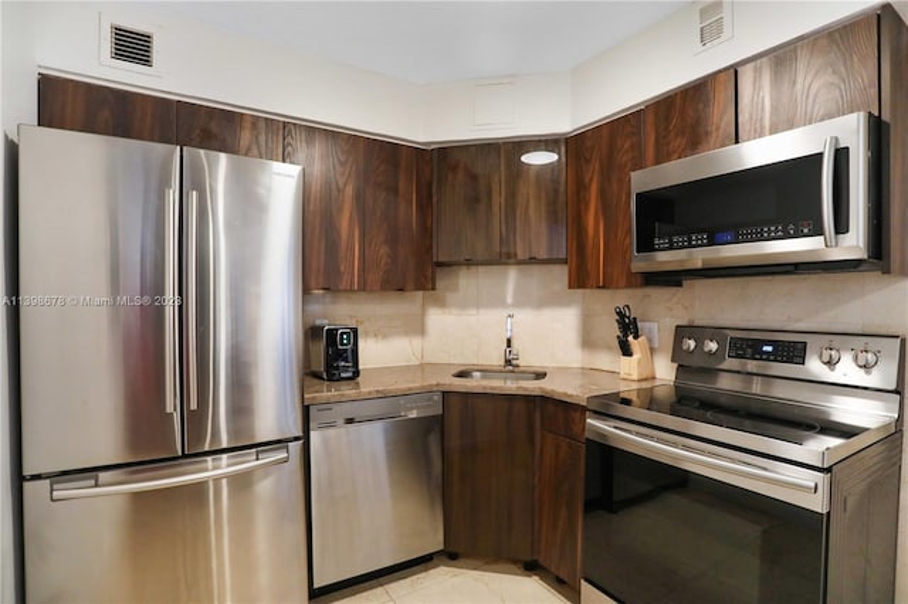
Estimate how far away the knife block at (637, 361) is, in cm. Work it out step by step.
Opposite edges: (640, 335), (640, 381)
True size ≈ 21.2 cm
Size in pixels = 381 − 335 = 46 px
Focal length ≈ 470 px
Depth = focal length × true size / size in pixels = 470 × 21.2 / 46 = 216.6 cm
